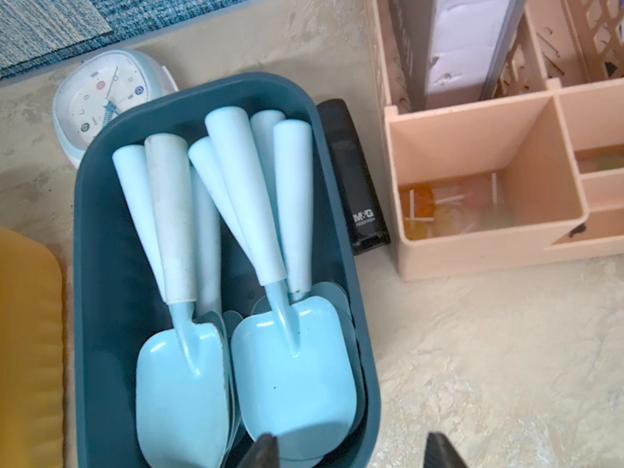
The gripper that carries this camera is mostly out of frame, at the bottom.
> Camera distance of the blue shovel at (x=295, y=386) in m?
0.22
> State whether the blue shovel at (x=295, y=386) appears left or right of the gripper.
left
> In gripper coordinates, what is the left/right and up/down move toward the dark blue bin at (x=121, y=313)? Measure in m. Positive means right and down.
(-0.15, 0.04)
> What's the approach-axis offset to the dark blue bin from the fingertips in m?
0.13
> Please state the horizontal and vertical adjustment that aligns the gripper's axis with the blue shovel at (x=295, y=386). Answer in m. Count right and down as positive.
(-0.04, 0.08)
